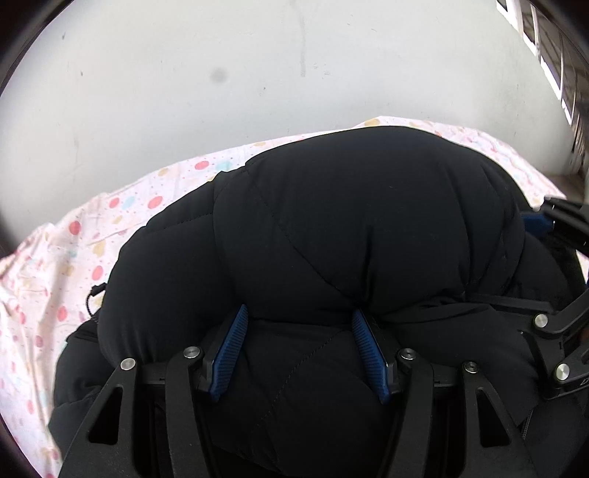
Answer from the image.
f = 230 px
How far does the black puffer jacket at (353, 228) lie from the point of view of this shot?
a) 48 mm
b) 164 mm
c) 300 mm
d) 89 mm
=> d) 89 mm
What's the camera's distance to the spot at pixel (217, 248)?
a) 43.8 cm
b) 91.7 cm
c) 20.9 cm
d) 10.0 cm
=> d) 10.0 cm
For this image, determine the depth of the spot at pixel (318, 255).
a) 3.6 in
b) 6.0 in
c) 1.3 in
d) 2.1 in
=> a) 3.6 in
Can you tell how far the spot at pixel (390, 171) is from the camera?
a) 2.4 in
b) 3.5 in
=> b) 3.5 in
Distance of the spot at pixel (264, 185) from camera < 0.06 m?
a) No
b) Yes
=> a) No
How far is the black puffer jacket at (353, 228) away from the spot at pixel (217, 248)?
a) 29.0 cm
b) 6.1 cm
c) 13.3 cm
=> b) 6.1 cm
